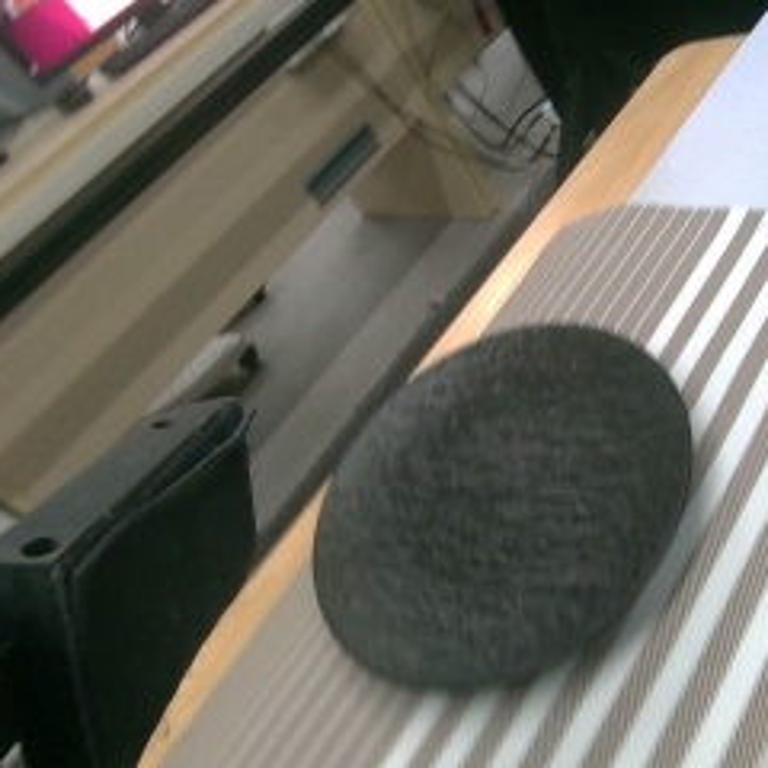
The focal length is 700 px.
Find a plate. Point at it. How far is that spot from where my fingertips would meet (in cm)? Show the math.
Where the fingertips would meet: pixel (547, 428), depth ≈ 11.4 cm
Plate: pixel (504, 497), depth ≈ 35.4 cm
Ahead = object depth − fingertip depth = 35.4 − 11.4 = 24.0 cm
Right of the fingertips ≈ -0.2 cm
Down from the fingertips ≈ 5.1 cm
Total distance = √(ahead² + right² + down²) = √(24.0² + (-0.2)² + 5.1²) = 24.5 cm
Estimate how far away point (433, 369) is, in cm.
42.3
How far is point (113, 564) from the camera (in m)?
0.064
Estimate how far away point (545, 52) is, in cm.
145.5
